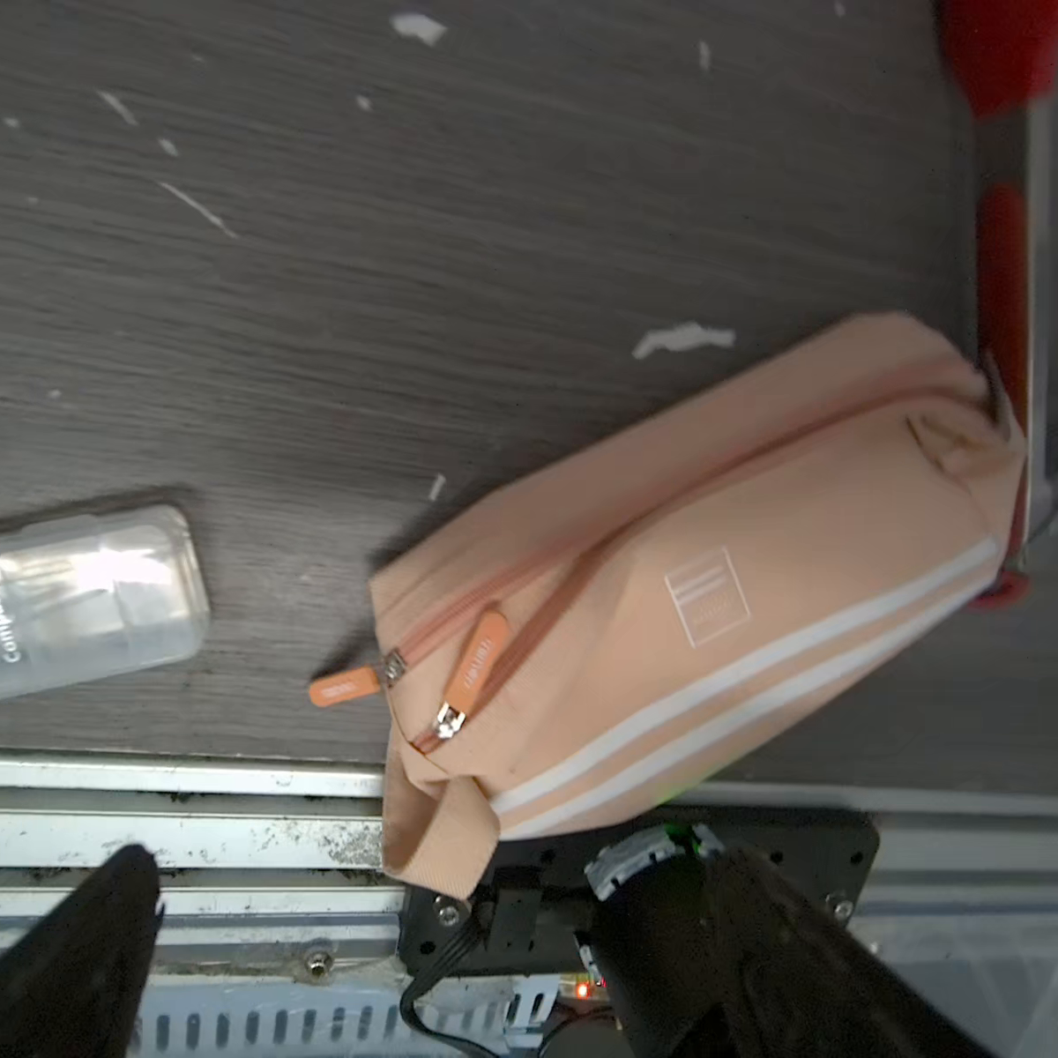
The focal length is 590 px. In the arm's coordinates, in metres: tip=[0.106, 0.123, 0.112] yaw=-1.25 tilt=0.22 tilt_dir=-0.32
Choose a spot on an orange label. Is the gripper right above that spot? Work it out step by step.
Orange label: at (335, 689)
Where the gripper would land: (432, 632)
Error right in the image ≈ -0.031 m
Error up in the image ≈ -0.022 m
Image right, in the arm's axes = (cos(yaw), sin(yaw)) = (cos(-1.25), sin(-1.25)) = (0.315, -0.949)
Image up, in the arm's axes = (-sin(yaw), cos(yaw)) = (0.949, 0.315)
Move = error right · image right + error up · image up = -0.031 · (0.315, -0.949) + (-0.022) · (0.949, 0.315) = (-0.031, 0.022) m
Target = tip + move = (0.106, 0.123) + (-0.031, 0.022) = (0.075, 0.145) m
Distance to move = √((-0.031)² + 0.022²) = 0.038 m
Lined up (within 0.02 m)? 0.038 ≥ 0.02, so no
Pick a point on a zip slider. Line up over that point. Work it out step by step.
Zip slider: at (488, 641)
Where the gripper would land: (432, 632)
Error right in the image ≈ 0.016 m
Error up in the image ≈ -0.002 m
Image right, in the arm's axes = (cos(yaw), sin(yaw)) = (cos(-1.25), sin(-1.25)) = (0.315, -0.949)
Image up, in the arm's axes = (-sin(yaw), cos(yaw)) = (0.949, 0.315)
Move = error right · image right + error up · image up = 0.016 · (0.315, -0.949) + (-0.002) · (0.949, 0.315) = (0.003, -0.016) m
Target = tip + move = (0.106, 0.123) + (0.003, -0.016) = (0.109, 0.107) m
Distance to move = √(0.003² + (-0.016)²) = 0.016 m
Lined up before the move (within 0.02 m)? 0.016 < 0.02, so yes
